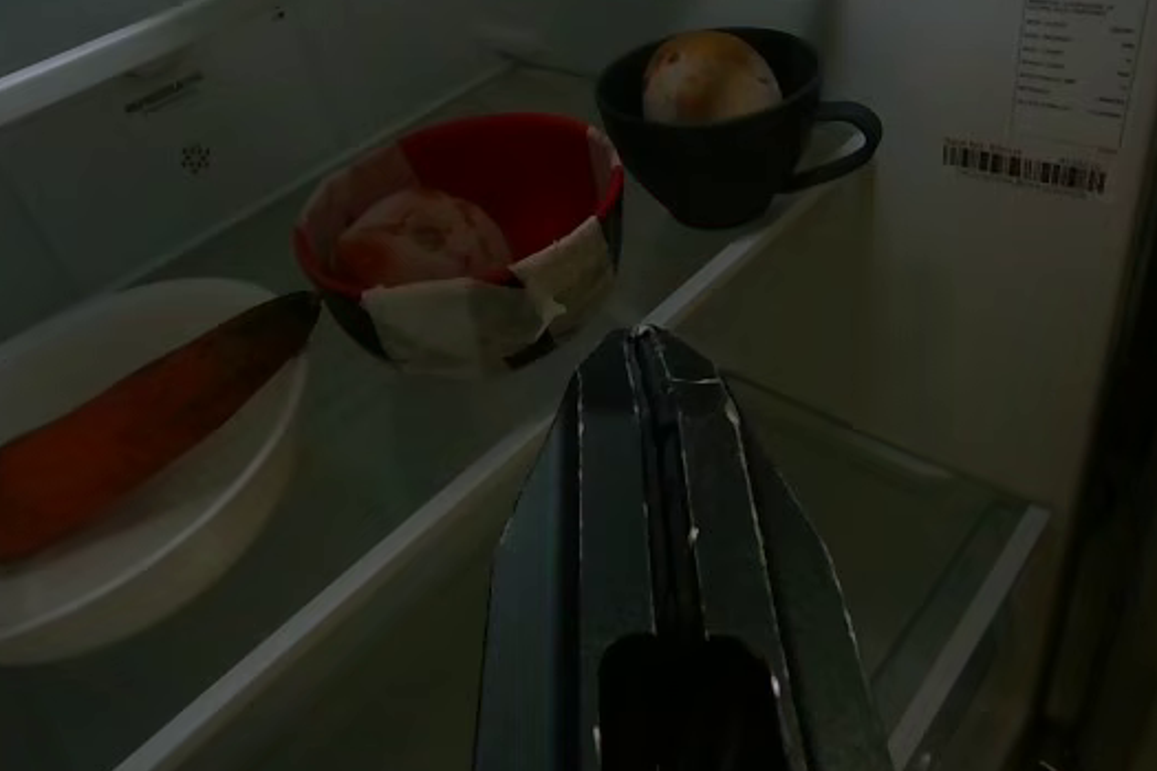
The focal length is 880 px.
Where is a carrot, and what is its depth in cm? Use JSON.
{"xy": [25, 496], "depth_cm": 27.5}
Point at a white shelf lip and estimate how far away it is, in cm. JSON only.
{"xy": [38, 87], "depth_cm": 17.9}
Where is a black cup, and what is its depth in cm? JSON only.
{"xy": [715, 175], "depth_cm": 36.3}
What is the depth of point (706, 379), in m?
0.087
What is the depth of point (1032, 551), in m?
0.446
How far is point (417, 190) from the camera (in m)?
0.361
